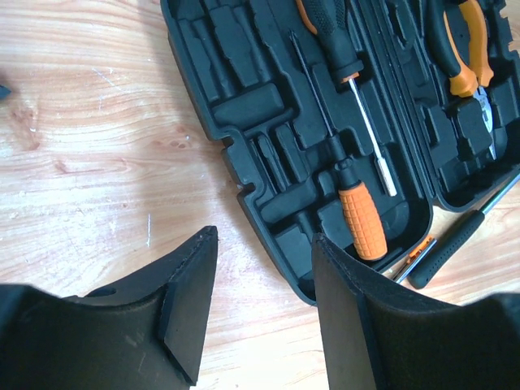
Q1. I need the thin screwdriver @ (x=323, y=16) lined up with the gripper without moving the gripper. Should I move it left or right, as it appears in the image?
A1. Left

Q2. If a person carried the case @ (x=248, y=87) to the black-handled screwdriver @ (x=459, y=233), would they be moving it farther from the camera or closer to the camera?
A2. Farther

Q3. Say whether the orange-handled screwdriver @ (x=360, y=211) appears up or down from the thin screwdriver @ (x=323, y=16) in the image.
A3. Down

Q4. Which direction must the orange-handled screwdriver @ (x=360, y=211) be moved, horizontally, to be centred in the photograph?
A4. Left

